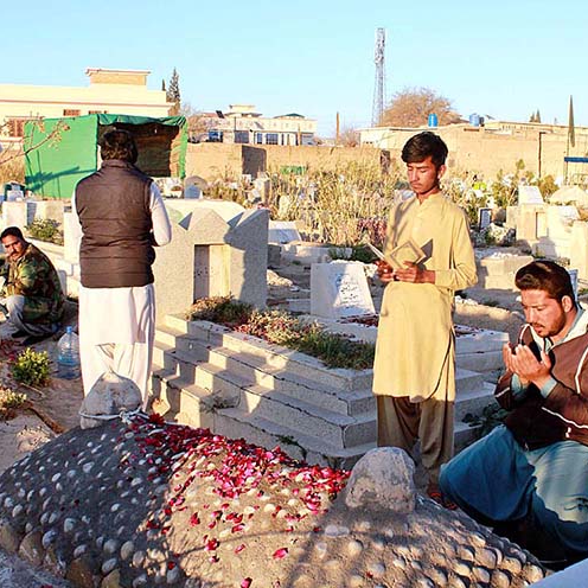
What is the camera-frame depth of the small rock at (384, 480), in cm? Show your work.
Edge pixels: (343, 492), (417, 492)
Actual size across the line of sight: about 25.8 cm
Size in the image = 417 - 343 = 74 px
Focal length: about 850 px
Distance from the camera = focal length * actual size / size in the image = 850 * 25.8 / 74 = 296.4 cm
